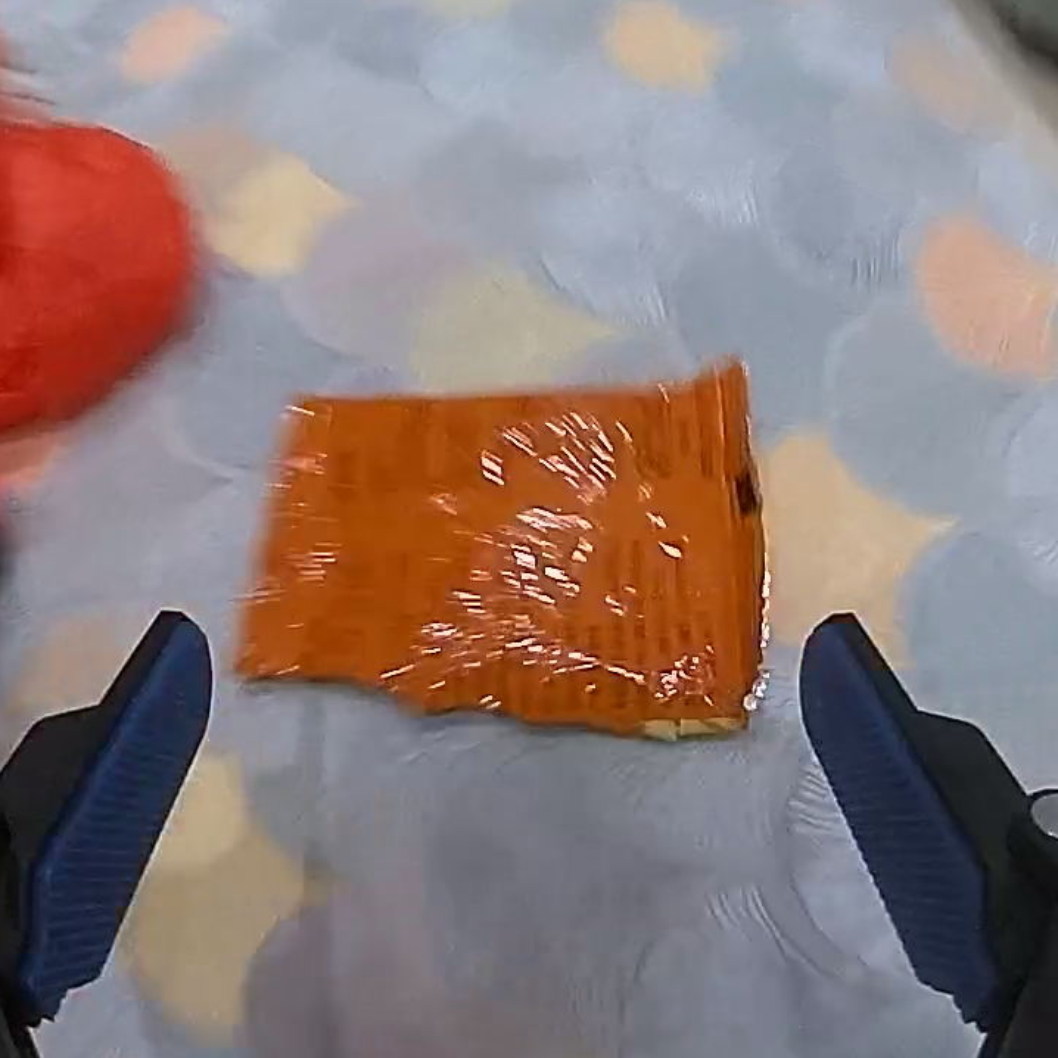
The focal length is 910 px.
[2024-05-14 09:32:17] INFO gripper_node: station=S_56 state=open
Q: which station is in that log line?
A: The station in the log line is S_56.
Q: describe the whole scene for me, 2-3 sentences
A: A shiny, crinkled orange wrapper lies on a pale grey-blue surface patterned with rounded yellow, peach and grey shapes. Two gripper fingers with ribbed blue pads reach in from the lower left and lower right. A blurry red object is partly visible at the left edge.
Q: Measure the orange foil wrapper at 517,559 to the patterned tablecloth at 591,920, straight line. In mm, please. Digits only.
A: 74
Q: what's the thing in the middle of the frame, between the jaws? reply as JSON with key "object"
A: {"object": "crinkled shiny orange wrapper"}
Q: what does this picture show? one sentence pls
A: A gripper's view of a shiny orange wrapper lying on a pale patterned cloth, with part of a red object at the left.
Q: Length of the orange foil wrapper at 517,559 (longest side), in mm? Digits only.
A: 108
